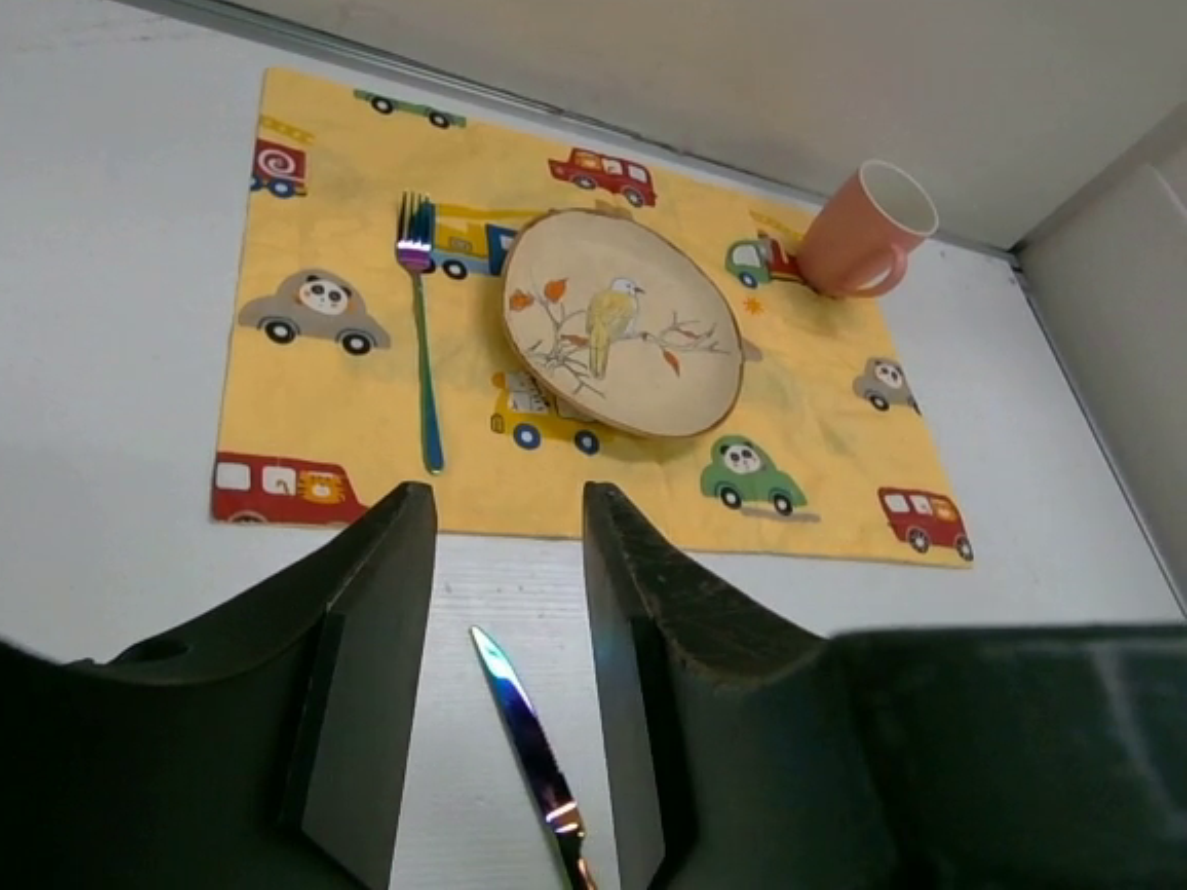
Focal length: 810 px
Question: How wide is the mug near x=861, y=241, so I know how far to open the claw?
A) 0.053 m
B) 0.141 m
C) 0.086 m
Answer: C) 0.086 m

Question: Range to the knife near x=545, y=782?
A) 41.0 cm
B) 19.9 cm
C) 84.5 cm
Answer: A) 41.0 cm

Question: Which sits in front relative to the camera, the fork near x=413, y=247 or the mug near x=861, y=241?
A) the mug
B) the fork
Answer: B) the fork

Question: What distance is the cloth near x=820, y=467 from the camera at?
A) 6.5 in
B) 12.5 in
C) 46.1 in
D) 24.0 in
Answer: D) 24.0 in

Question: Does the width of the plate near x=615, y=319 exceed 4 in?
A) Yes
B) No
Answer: A) Yes

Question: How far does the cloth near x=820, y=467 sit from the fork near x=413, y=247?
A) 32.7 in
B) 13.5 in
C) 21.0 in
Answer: B) 13.5 in

